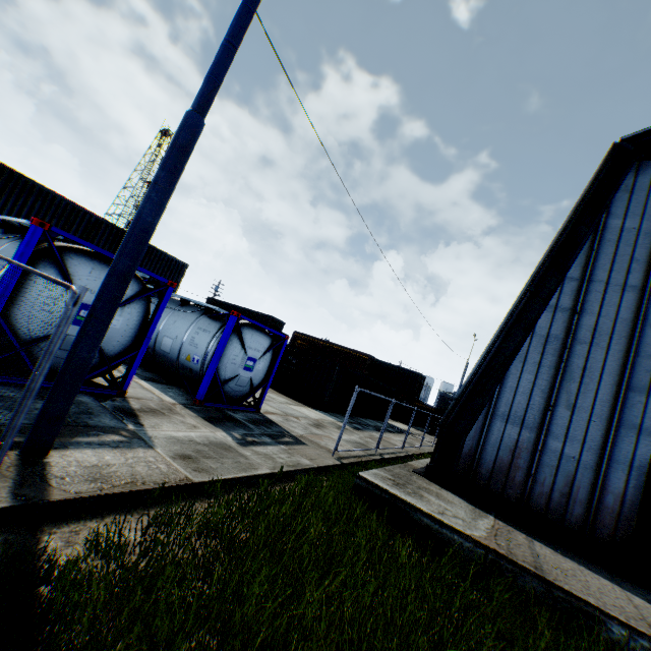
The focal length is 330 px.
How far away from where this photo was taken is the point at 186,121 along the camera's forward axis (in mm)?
4672

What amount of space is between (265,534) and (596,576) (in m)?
6.70

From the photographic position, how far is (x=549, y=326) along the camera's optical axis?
9141 mm

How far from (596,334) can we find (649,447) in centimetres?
281

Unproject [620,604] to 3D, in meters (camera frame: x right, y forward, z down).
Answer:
(4.75, 5.23, 4.49)

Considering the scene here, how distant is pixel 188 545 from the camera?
11.4 ft

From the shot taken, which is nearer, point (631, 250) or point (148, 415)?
point (148, 415)

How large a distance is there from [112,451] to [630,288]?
12.1 m

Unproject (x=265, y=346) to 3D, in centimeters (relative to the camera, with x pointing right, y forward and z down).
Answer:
(-216, 1183, 76)

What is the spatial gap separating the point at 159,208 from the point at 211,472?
4294 millimetres

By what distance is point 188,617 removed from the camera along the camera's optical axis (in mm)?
2750

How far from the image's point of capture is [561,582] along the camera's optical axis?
17.1ft

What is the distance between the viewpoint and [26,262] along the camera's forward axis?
241 inches

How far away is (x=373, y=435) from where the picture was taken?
17359 millimetres

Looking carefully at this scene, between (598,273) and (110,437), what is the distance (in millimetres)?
12112

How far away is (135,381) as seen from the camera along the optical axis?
31.7 feet

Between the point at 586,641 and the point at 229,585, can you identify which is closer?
the point at 229,585

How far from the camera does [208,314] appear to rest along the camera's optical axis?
37.4 ft

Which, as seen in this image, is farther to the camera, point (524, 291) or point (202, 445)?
point (524, 291)

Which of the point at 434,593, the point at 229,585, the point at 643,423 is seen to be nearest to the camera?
the point at 229,585

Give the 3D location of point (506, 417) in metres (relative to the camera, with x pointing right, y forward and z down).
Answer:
(4.98, 8.98, 2.54)

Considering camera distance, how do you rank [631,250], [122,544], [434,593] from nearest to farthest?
[122,544]
[434,593]
[631,250]

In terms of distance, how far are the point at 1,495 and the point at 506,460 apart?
991 cm
